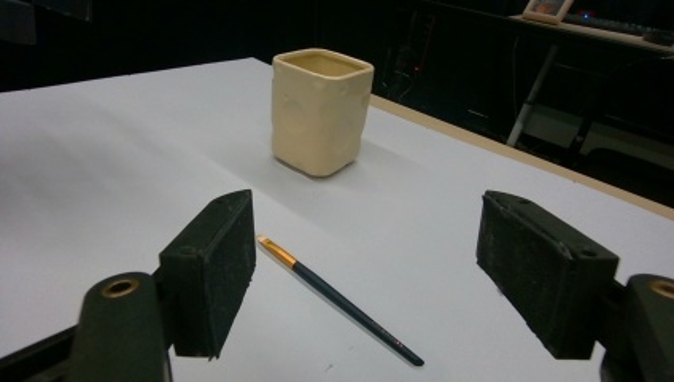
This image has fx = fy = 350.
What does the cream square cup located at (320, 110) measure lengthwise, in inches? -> 6 in
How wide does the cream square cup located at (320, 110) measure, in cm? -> 10 cm
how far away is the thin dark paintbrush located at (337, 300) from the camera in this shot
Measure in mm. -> 237 mm
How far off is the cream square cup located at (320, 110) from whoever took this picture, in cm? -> 32 cm
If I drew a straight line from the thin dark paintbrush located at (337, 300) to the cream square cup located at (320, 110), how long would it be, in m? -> 0.17 m
